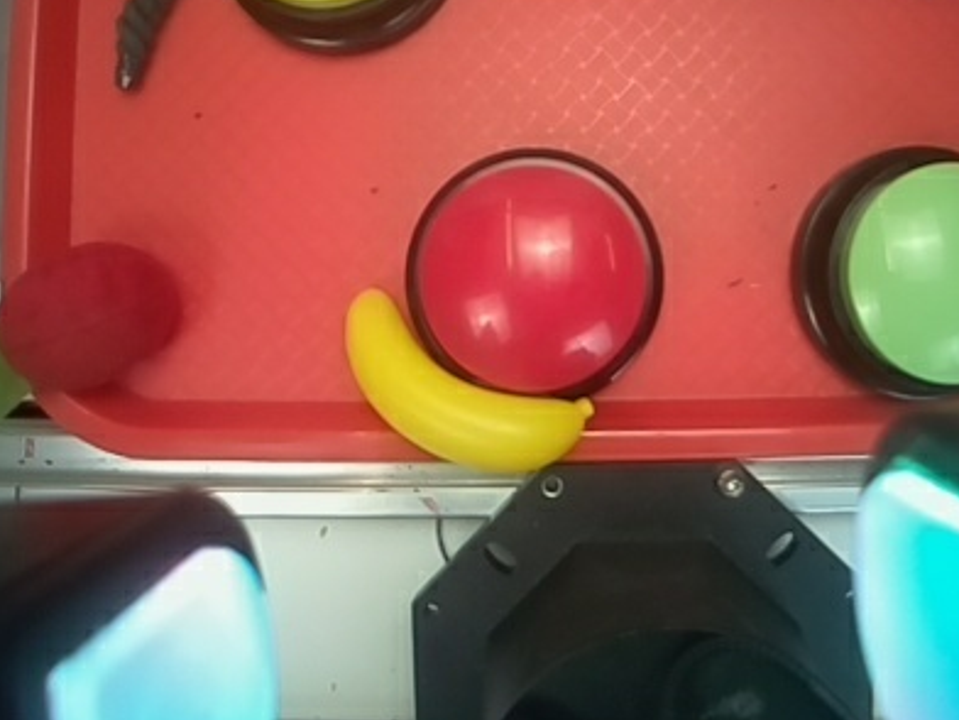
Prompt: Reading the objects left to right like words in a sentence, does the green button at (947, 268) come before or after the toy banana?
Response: after

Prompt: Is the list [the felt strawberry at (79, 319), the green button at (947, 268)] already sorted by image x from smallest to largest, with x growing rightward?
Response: yes

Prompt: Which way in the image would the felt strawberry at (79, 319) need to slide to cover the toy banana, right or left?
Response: right

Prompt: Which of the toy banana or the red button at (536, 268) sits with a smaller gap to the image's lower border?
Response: the toy banana

